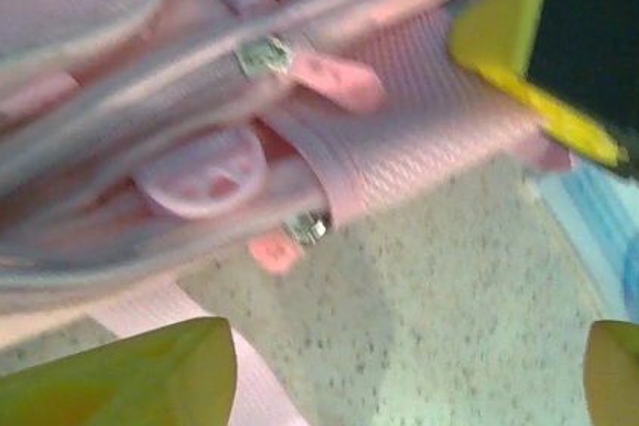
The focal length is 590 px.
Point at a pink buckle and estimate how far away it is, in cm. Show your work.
Pixel: (215, 172)
Opposite edges: (152, 205), (262, 150)
Size in the image = √((262 − 152)² + (205 − 150)²) = 123 px
Physical size ≈ 3.2 cm
Distance from the camera = focal length × physical size / size in the image = 590 × 3.2 / 123 = 15.3 cm
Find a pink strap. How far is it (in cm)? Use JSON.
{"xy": [267, 423], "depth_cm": 22.9}
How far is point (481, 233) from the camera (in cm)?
31.8
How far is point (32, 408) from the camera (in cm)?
6.8
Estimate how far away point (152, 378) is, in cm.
7.1
